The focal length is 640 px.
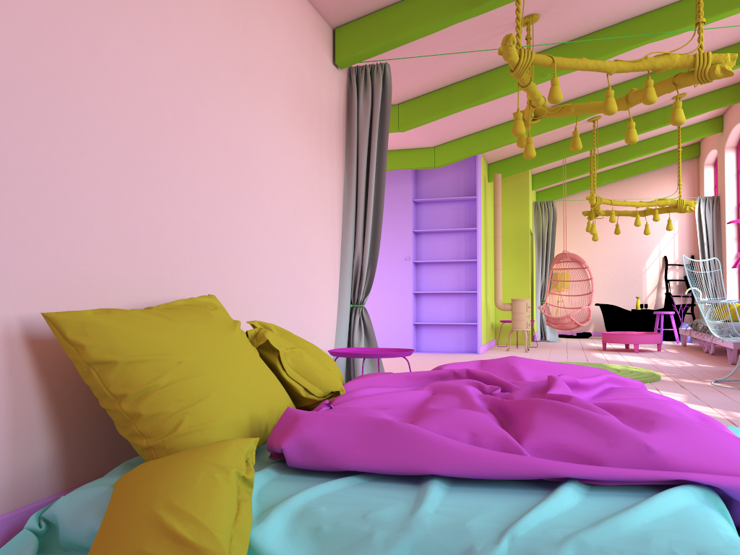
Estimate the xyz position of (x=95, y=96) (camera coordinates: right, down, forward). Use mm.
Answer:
(-1062, -727, 2474)

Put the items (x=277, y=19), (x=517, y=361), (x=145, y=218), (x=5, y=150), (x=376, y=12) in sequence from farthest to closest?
(x=376, y=12), (x=277, y=19), (x=517, y=361), (x=145, y=218), (x=5, y=150)

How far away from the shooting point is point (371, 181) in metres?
5.19

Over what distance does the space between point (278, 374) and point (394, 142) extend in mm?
6293

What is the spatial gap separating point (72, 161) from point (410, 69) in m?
4.40

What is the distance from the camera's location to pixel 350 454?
6.62 feet

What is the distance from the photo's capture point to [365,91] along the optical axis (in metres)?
5.31

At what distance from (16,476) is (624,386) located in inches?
100

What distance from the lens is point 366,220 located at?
5204 mm

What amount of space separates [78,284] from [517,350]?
8.72 meters

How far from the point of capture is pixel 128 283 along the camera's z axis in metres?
2.66

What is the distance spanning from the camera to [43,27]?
2232 millimetres

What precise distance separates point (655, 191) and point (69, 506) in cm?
1407

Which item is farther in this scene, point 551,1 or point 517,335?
point 517,335

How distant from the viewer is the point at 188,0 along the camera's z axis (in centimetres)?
310

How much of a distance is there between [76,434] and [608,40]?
6.06 meters

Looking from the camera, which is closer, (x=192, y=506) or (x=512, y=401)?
(x=192, y=506)

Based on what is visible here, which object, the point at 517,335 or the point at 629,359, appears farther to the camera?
the point at 517,335

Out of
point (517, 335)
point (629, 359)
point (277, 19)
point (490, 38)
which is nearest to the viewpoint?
point (277, 19)

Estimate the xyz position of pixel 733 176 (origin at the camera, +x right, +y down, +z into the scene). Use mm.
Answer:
(6463, -1926, 11406)

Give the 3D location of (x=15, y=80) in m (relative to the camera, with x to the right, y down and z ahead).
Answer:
(-1.17, -0.67, 2.12)

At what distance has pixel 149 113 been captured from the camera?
2797 mm

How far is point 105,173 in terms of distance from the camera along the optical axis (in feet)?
8.29
